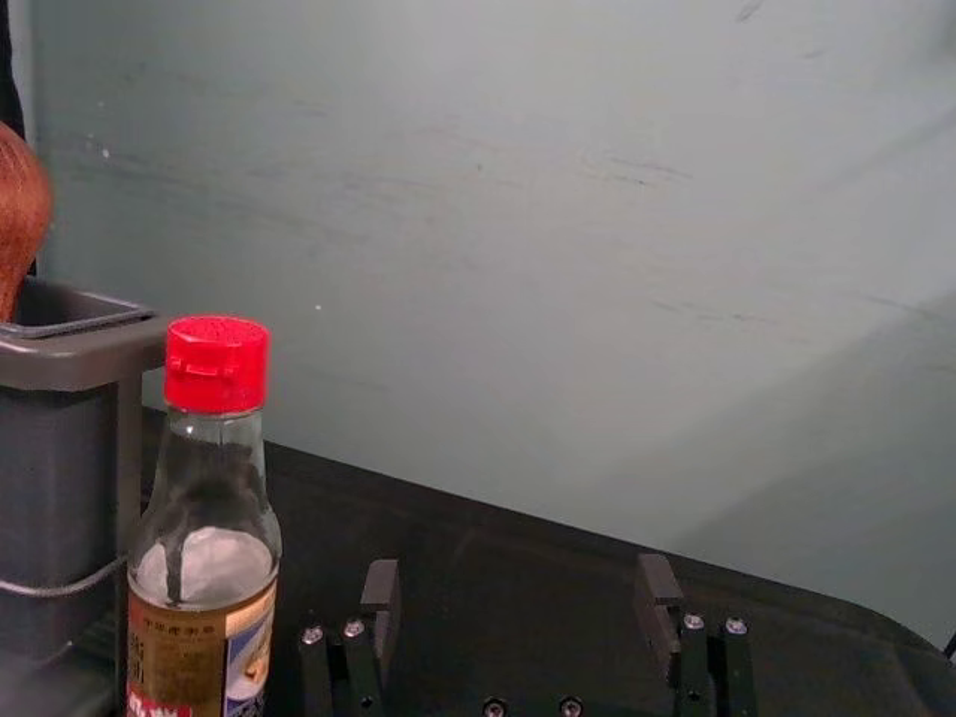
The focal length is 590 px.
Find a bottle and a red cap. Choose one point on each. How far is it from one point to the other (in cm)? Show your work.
Bottle: pixel (206, 544), depth ≈ 18.7 cm
Red cap: pixel (217, 354), depth ≈ 16.9 cm
Gap in the image plane ≈ 6.2 cm
Depth gap = 18.7 − 16.9 = 1.8 cm
Total distance = √(gap in the image plane² + depth gap²) = √(6.2² + 1.8²) = 6.5 cm
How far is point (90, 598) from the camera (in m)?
0.207
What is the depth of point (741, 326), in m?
0.662
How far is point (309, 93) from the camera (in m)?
0.693
